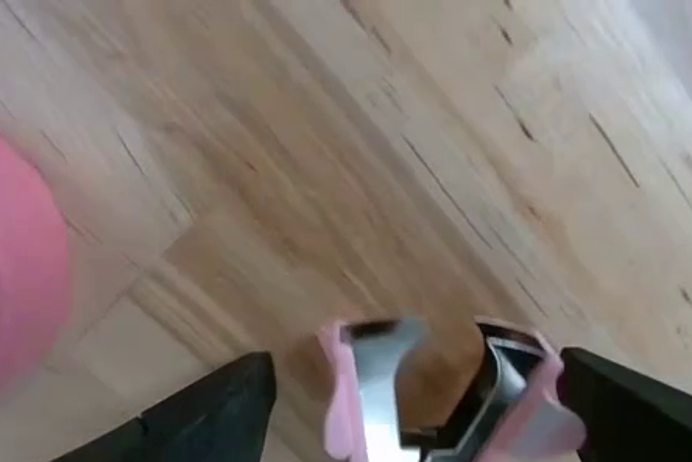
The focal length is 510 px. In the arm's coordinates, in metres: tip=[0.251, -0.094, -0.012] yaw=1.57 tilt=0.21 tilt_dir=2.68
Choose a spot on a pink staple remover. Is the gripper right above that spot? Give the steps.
Pink staple remover: at (437, 434)
Going straight down, the gripper lands at: (417, 356)
Offset right in the image ≈ 0.002 m
Offset up in the image ≈ -0.014 m
Image right, in the arm's axes = (cos(yaw), sin(yaw)) = (cos(1.57), sin(1.57)) = (0.001, 1.000)
Image up, in the arm's axes = (-sin(yaw), cos(yaw)) = (-1.000, 0.001)
Move = offset right × image right + offset up × image up = 0.002 × (0.001, 1.000) + (-0.014) × (-1.000, 0.001) = (0.014, 0.002) m
Target = tip + move = (0.251, -0.094) + (0.014, 0.002) = (0.265, -0.092) m
Length of the move = √(0.014² + 0.002²) = 0.014 m
Lined up (within 0.02 m)? 0.014 < 0.02, so yes
